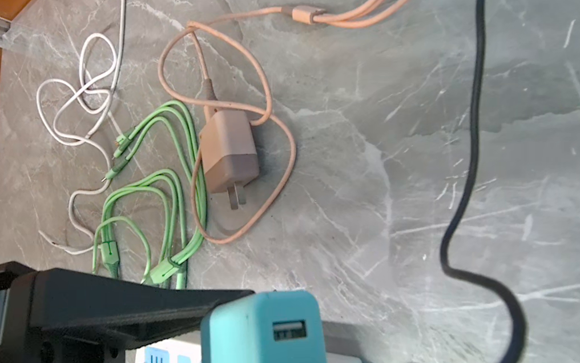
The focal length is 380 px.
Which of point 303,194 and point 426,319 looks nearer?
point 426,319

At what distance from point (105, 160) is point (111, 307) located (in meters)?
0.323

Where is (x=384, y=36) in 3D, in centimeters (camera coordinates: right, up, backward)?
(5.6, 8.2, -23.1)

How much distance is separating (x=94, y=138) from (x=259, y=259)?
284 millimetres

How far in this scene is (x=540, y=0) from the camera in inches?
7.26

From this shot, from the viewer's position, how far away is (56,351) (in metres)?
0.144

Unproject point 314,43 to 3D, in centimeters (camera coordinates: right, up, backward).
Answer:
(1.6, 8.9, -26.2)

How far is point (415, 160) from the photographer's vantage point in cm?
21.5

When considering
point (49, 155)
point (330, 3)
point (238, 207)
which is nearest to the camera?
point (330, 3)

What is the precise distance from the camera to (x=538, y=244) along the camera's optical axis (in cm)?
17.9

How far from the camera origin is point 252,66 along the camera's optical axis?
296 millimetres

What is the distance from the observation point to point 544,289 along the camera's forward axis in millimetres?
177

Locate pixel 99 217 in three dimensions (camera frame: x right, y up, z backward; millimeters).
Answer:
(-213, -37, -422)

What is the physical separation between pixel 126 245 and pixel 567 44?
376 mm

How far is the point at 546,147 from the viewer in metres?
0.180

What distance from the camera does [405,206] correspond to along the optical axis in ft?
0.711

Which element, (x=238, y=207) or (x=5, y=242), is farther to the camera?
(x=5, y=242)

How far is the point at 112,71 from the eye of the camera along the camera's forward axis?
42.8cm

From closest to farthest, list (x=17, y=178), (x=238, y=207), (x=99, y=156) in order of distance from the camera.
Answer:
(x=238, y=207) < (x=99, y=156) < (x=17, y=178)

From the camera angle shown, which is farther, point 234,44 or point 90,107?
point 90,107

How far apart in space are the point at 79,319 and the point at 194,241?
172 mm

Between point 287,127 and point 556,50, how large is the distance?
15.0cm

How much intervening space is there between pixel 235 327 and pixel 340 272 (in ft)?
0.418
